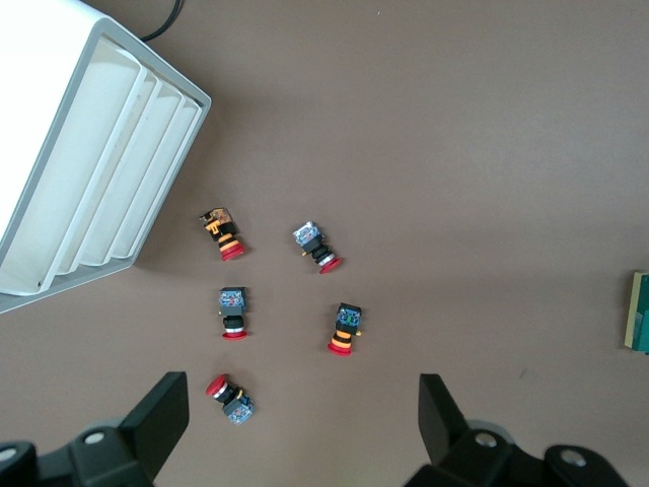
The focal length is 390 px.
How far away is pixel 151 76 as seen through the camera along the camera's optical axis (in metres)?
0.41

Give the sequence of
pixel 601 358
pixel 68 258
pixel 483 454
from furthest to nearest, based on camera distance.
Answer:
pixel 601 358 → pixel 68 258 → pixel 483 454

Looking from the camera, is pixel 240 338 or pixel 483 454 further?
pixel 240 338

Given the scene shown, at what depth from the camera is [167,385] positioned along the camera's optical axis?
138 millimetres

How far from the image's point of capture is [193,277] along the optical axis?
61.6cm

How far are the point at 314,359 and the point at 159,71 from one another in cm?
45.5

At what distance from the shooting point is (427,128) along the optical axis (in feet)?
1.92

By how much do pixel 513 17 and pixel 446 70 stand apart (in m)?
0.12

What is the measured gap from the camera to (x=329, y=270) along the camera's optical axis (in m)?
0.61

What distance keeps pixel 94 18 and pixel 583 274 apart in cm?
69.5

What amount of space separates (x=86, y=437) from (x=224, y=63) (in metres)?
0.57

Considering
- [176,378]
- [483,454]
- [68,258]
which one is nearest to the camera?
[483,454]

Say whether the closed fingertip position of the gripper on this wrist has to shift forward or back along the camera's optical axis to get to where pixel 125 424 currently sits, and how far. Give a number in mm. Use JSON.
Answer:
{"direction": "back", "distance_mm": 48}

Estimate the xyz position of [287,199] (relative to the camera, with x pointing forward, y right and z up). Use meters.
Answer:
(0.599, -0.061, 0.074)

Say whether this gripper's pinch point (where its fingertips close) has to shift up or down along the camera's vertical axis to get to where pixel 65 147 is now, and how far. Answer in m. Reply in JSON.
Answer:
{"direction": "up", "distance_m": 0.150}

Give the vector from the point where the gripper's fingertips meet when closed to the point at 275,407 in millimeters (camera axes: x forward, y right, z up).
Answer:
(479, -76, -200)

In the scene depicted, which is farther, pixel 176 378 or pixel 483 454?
pixel 176 378

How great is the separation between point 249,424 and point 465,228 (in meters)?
0.47

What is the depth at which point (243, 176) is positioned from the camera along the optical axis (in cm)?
59.5

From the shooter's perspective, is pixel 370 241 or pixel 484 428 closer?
pixel 484 428

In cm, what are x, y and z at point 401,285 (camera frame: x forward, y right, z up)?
(61.6, 11.5, -5.9)

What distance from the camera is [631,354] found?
0.63m

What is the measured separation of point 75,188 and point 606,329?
758 mm

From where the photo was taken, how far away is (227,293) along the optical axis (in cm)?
59.0

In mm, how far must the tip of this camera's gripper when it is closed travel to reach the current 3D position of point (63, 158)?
320

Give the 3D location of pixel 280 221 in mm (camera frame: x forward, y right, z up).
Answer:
(604, -72, 40)

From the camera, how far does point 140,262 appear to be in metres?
0.61
